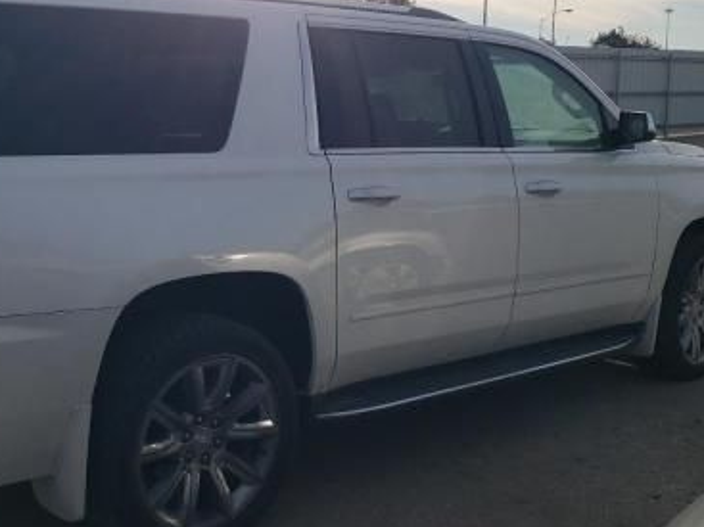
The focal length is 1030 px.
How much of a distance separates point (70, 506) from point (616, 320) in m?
3.15

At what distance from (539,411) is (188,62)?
2.72 meters

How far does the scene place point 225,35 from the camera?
3.65 metres

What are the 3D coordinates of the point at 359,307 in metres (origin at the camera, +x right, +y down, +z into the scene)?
(0.03, 0.17, 3.90)

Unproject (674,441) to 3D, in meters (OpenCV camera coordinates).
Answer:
(1.46, 0.81, 4.88)

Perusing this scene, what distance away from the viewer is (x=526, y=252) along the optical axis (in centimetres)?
462

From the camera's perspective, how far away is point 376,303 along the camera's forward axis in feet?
13.0

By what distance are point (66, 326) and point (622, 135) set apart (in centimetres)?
318

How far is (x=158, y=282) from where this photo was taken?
3226 millimetres

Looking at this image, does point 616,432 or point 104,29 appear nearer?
point 104,29

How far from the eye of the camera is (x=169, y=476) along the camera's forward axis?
11.2 ft

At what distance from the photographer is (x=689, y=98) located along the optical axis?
28.9 meters

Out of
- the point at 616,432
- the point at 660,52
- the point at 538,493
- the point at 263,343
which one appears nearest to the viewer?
the point at 263,343

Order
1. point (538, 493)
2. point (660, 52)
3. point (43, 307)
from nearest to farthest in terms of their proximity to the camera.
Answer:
point (43, 307), point (538, 493), point (660, 52)

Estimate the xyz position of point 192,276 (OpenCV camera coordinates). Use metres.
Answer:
(-0.53, 0.04, 3.37)

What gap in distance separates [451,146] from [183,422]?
67.9 inches

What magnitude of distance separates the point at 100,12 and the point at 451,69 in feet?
5.83

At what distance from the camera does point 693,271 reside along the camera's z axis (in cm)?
573

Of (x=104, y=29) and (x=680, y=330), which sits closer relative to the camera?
(x=104, y=29)

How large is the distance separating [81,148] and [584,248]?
2.66m

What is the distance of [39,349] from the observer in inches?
116

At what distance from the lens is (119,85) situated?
3314 millimetres

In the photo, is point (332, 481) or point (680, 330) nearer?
point (332, 481)
